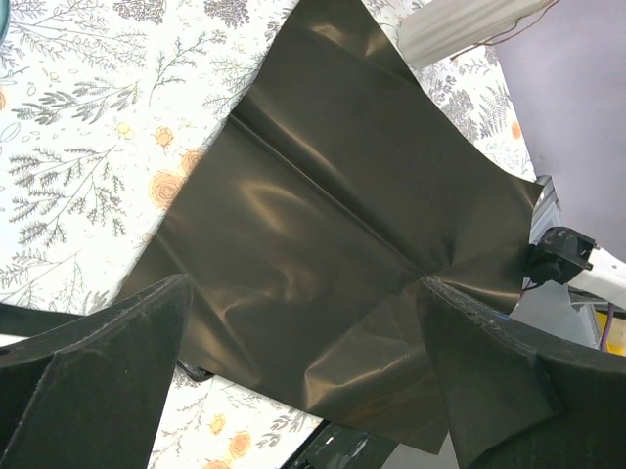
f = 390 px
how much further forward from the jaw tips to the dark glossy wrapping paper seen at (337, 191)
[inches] roughly 11.4 in
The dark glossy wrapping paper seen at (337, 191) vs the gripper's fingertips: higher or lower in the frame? higher
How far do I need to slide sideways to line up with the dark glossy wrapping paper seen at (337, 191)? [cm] right 4.3 cm
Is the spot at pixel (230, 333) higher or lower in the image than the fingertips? lower
